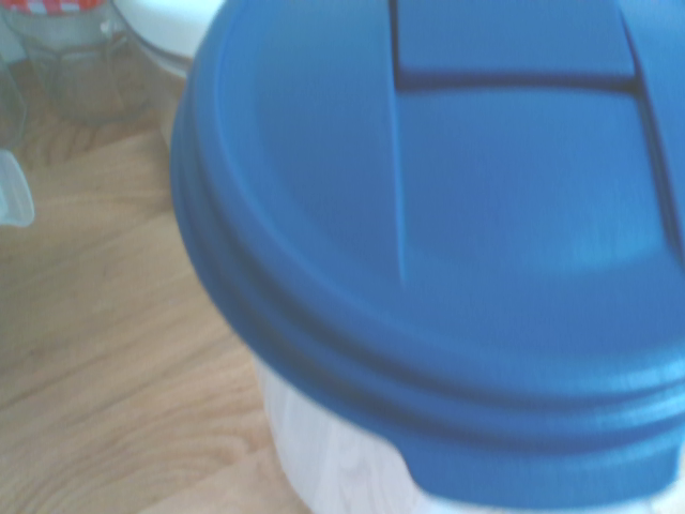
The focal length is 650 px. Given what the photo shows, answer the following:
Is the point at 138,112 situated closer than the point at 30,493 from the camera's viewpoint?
No

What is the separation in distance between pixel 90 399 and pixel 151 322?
0.047 meters

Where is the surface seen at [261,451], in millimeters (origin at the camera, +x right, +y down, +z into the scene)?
(-39, 95, 308)

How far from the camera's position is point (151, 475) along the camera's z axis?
30.0cm

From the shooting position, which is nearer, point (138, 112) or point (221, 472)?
point (221, 472)

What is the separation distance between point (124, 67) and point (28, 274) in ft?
0.426

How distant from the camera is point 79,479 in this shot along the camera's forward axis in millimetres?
297

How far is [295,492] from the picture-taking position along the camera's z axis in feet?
0.979

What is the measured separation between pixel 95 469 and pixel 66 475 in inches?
0.50

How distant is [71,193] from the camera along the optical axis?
0.376 m

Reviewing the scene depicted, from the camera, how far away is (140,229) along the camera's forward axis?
14.41 inches

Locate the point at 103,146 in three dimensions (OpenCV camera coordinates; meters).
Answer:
(-0.145, -0.063, 0.395)

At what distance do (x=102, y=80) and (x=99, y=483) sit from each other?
224 millimetres

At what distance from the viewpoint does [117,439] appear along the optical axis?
1.008ft

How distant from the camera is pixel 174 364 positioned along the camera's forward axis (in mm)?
327

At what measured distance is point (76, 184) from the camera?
38.0 centimetres

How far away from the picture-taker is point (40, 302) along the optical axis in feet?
1.116

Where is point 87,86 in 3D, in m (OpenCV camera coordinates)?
(-0.150, -0.097, 0.384)

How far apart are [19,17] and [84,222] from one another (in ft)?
0.361
